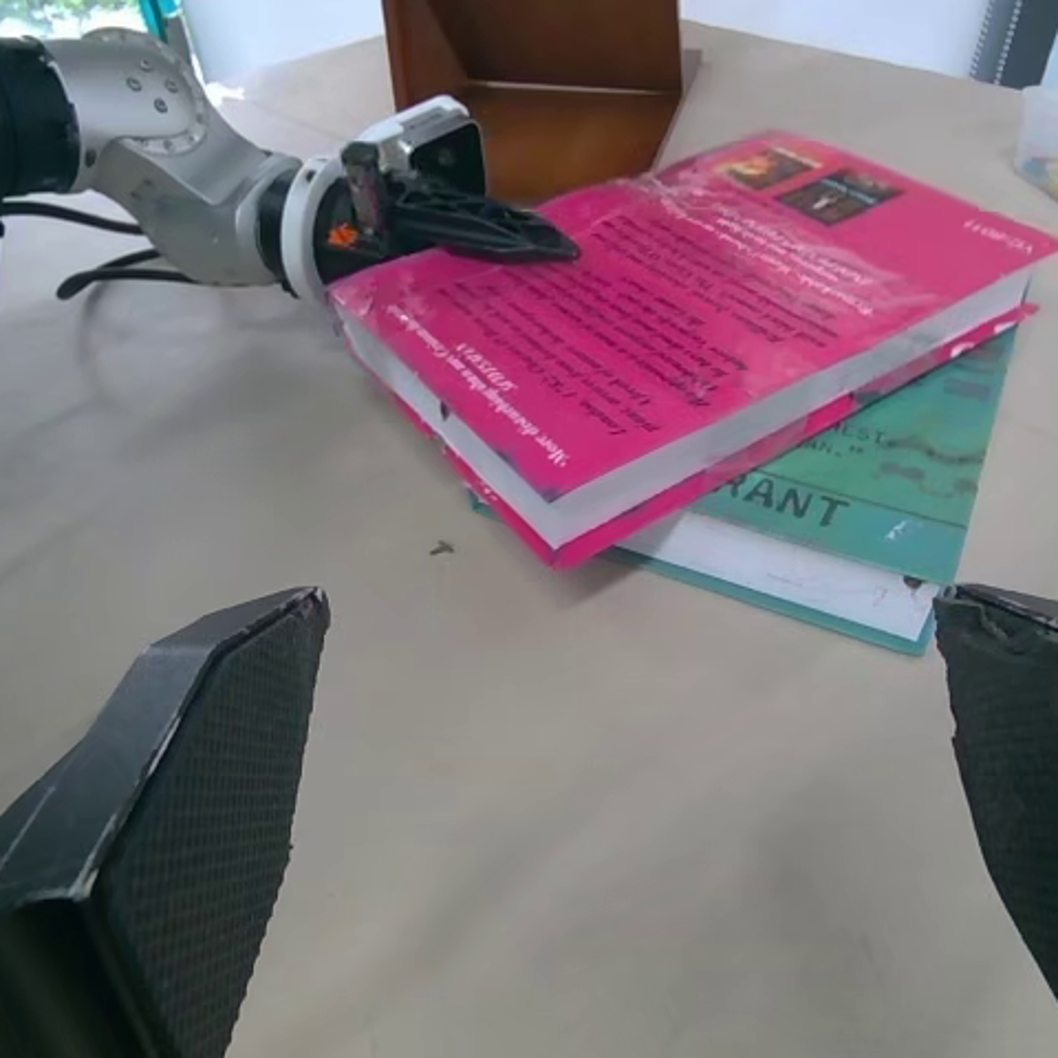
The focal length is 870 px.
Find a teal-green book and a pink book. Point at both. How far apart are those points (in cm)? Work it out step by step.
Teal-green book: pixel (843, 534), depth ≈ 25.8 cm
Pink book: pixel (754, 285), depth ≈ 31.7 cm
Difference across the image ≈ 9.1 cm
Depth difference = 31.7 - 25.8 = 5.9 cm
Distance = √(difference across the image² + depth difference²) = √(9.1² + 5.9²) = 10.8 cm
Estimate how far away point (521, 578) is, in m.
0.295
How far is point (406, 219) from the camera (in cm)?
34.4
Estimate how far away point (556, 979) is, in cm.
19.8
